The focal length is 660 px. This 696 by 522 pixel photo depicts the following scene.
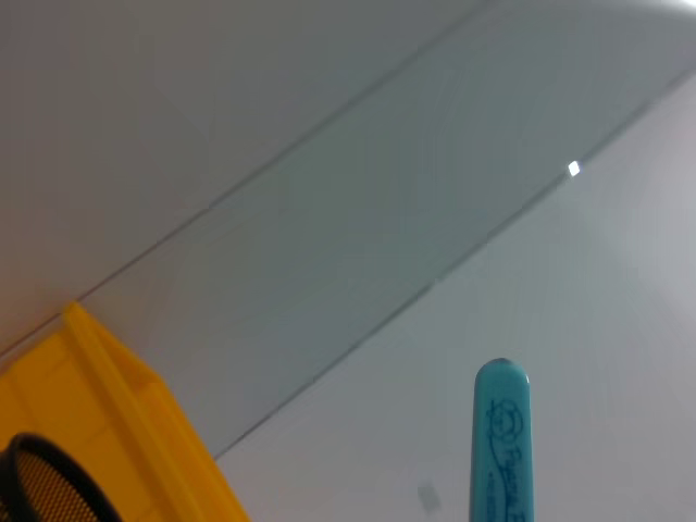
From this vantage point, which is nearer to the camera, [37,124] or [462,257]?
[37,124]

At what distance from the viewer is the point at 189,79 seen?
0.420 metres

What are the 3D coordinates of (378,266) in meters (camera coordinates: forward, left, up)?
(0.748, -0.044, -0.003)

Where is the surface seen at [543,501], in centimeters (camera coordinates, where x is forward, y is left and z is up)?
(75.2, -22.8, -26.8)

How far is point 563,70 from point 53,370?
55.9cm

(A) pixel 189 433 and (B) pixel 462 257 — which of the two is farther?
(B) pixel 462 257

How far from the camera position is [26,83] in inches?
14.04

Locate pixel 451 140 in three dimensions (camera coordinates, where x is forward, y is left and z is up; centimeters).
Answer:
(65.6, -11.0, 12.2)

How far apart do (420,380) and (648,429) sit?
265 mm

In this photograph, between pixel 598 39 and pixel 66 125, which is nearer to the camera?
pixel 66 125

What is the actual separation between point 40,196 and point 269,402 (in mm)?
464

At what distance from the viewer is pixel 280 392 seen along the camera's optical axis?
31.84 inches

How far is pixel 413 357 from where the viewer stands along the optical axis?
84.3 cm

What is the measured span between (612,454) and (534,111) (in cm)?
39.7

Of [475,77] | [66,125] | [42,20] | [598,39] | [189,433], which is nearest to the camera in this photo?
[42,20]

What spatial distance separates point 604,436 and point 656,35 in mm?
466

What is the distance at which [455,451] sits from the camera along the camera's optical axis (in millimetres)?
788

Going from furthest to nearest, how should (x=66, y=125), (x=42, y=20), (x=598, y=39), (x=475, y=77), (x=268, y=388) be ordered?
(x=268, y=388), (x=598, y=39), (x=475, y=77), (x=66, y=125), (x=42, y=20)

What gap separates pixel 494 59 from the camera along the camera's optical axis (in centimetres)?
60.4

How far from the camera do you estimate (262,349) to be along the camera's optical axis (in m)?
0.708

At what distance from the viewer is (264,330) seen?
0.682 metres

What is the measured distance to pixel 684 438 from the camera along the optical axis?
0.758 metres

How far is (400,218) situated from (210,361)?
246 mm
